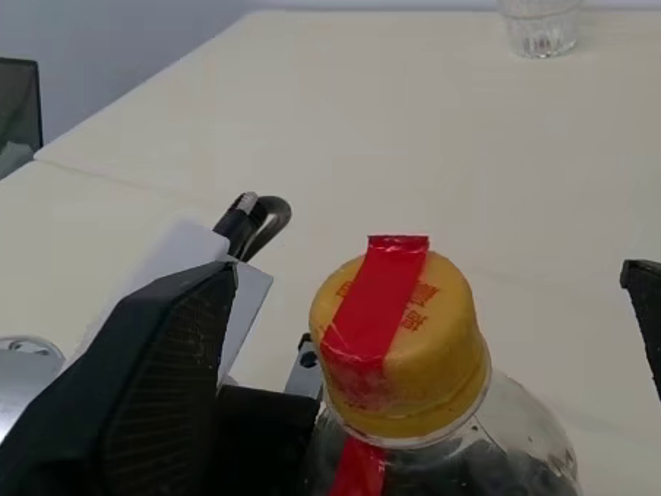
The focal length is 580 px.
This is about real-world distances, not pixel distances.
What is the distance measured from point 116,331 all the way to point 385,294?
0.137 ft

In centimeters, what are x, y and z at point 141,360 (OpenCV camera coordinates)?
(-2.1, 1.3, 6.8)

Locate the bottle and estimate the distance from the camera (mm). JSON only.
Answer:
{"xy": [416, 461], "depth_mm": 103}

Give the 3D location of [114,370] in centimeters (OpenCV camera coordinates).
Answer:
(-2.4, 1.4, 6.6)

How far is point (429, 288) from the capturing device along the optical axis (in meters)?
0.094

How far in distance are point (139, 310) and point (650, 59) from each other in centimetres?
51.4

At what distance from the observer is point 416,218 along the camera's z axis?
39.0 cm

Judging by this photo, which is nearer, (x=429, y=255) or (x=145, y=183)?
(x=429, y=255)

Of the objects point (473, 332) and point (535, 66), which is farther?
point (535, 66)

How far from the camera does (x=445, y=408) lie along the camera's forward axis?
0.308 feet

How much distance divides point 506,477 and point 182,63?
0.749 m

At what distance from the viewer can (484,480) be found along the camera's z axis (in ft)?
0.347

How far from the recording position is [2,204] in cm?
58.6

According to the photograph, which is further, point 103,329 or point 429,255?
point 429,255

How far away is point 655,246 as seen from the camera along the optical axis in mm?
312

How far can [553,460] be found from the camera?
0.116m

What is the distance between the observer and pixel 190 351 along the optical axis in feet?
0.266

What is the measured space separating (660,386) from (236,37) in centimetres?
78.2

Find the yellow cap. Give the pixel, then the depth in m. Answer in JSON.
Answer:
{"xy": [397, 340], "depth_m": 0.088}
